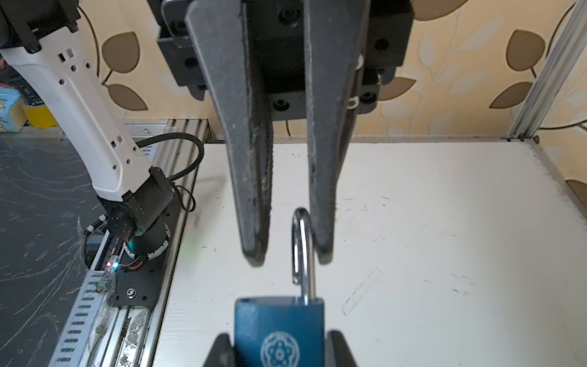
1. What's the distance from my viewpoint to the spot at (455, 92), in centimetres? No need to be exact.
The camera is 77 cm from the spot at (455, 92).
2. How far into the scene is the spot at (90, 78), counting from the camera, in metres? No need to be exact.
It's 0.38 m away.
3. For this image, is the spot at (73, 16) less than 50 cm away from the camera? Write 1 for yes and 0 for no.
1
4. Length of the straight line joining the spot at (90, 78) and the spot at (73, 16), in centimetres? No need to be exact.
roughly 6 cm
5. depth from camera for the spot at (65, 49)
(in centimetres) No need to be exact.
Approximately 35 cm.
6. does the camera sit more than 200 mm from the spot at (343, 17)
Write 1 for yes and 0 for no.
0
